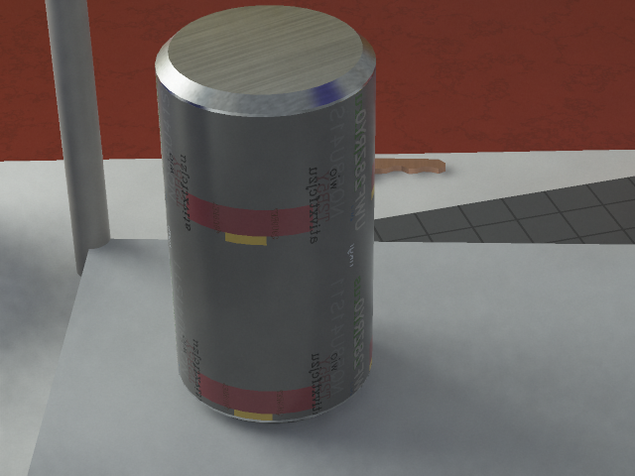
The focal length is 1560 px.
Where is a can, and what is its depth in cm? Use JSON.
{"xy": [270, 208], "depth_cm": 45.6}
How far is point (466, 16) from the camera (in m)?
2.35
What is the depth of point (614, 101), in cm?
212.4
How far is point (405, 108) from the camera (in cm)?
211.4
